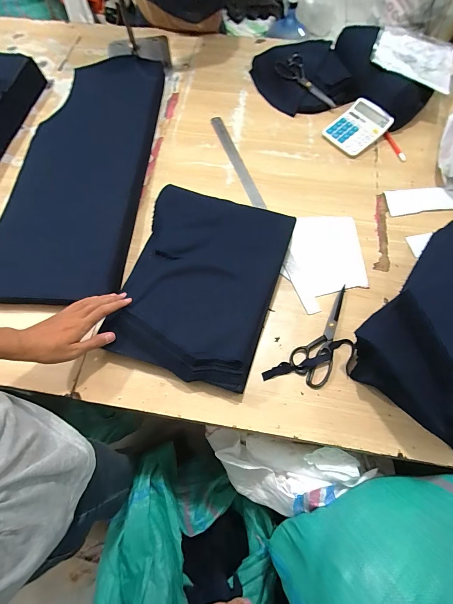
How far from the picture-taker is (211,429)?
2.241 ft

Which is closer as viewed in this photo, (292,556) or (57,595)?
(292,556)

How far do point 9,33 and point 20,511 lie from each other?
53.92 inches

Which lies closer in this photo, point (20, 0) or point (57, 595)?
point (57, 595)

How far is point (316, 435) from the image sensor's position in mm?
509

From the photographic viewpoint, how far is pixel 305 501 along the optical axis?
57.0 cm

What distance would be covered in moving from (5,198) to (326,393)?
2.920 feet

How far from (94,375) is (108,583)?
1.708ft

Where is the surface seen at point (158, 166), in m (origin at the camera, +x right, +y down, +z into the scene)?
(-0.176, -0.349, 0.778)

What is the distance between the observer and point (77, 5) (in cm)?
156.4

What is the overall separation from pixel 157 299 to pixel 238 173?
0.427 meters

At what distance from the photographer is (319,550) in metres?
0.476

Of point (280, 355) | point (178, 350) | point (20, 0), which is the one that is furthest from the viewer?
point (20, 0)

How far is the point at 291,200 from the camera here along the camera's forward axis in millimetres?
744

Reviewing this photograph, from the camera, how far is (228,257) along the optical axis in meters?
0.591

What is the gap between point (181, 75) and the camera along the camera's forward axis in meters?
0.938

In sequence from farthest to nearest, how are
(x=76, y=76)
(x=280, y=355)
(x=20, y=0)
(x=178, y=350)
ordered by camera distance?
(x=20, y=0), (x=76, y=76), (x=280, y=355), (x=178, y=350)

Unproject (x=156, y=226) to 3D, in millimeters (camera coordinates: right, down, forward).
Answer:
(-147, -157, 627)

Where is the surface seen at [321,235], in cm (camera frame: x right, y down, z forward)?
(22.4, -15.5, 69.6)

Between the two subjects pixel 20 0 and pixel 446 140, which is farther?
pixel 20 0

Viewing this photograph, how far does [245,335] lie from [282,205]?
1.268 ft

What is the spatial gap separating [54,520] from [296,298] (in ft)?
1.761

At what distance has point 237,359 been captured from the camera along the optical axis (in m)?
0.501
